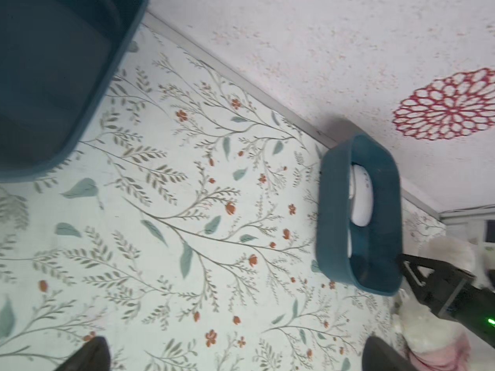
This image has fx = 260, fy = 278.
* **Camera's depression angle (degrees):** 52 deg
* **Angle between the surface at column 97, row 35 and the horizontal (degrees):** 4 deg
